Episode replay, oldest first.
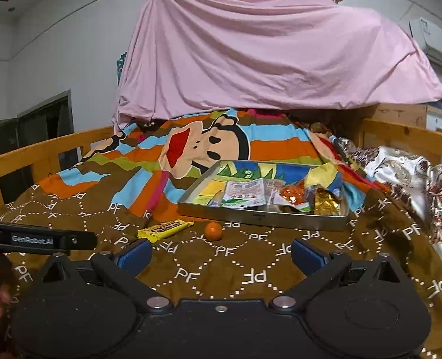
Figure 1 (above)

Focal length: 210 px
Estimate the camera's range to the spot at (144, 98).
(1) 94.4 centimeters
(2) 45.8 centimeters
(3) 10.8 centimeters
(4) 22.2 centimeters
1
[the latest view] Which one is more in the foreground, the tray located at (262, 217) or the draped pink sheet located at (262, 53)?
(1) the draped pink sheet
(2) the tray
2
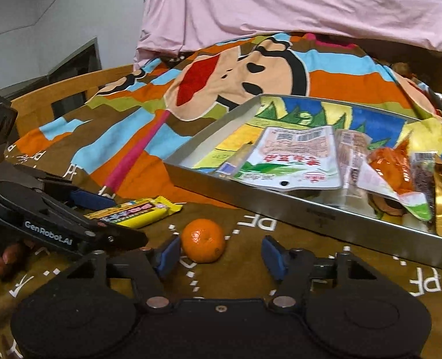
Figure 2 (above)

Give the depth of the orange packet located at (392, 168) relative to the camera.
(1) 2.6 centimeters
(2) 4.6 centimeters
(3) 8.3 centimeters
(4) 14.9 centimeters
4
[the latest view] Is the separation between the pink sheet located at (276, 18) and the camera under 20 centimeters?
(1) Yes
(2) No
2
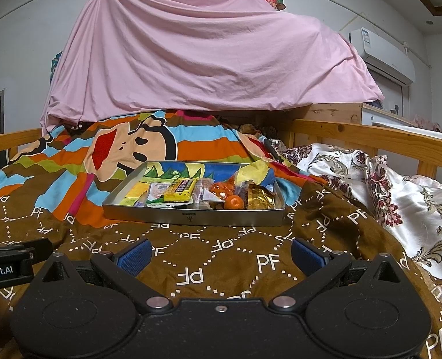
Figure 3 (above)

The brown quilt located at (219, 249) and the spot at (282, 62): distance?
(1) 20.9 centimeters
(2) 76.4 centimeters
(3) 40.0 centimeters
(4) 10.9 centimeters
2
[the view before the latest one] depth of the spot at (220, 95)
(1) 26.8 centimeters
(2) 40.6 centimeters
2
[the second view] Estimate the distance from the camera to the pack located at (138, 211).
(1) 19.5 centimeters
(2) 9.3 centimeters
1
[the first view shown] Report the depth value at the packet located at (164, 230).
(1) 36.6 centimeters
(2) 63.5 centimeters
1
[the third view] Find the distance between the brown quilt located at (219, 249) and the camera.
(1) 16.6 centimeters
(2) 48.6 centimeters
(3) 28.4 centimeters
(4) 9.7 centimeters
3
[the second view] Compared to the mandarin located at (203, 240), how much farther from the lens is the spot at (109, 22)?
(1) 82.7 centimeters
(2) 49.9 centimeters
1
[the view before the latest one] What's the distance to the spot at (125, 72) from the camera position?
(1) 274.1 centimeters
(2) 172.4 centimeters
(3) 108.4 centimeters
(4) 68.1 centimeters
4
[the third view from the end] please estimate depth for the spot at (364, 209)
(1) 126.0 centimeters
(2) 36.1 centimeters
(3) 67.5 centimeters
2
